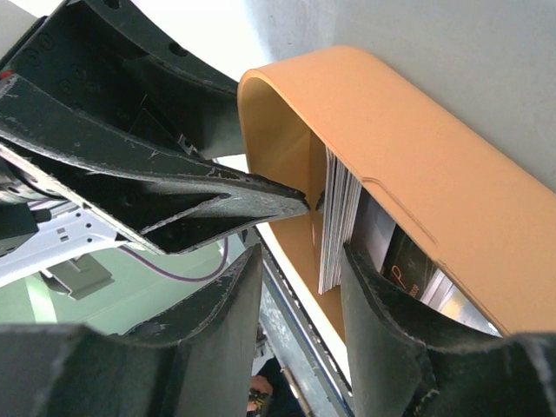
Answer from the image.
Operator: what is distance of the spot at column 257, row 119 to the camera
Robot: Roughly 15.7 cm.
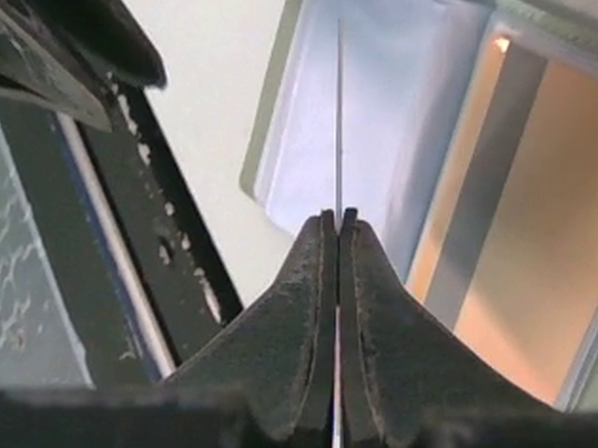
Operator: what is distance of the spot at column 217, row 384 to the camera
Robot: Roughly 7.9 cm.
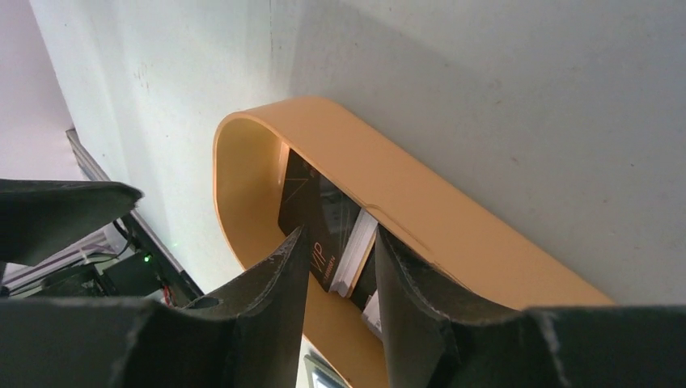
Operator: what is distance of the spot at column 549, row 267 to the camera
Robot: Roughly 10.9 cm.
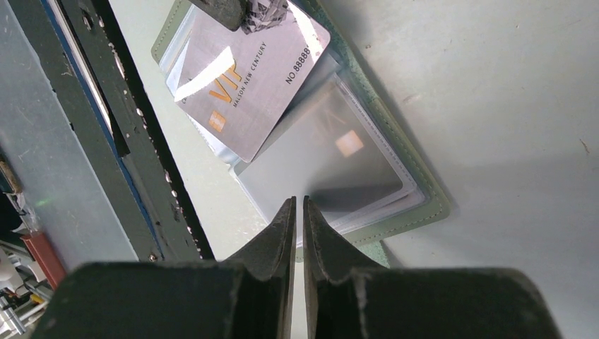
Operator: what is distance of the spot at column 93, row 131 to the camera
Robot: Roughly 26.6 cm.
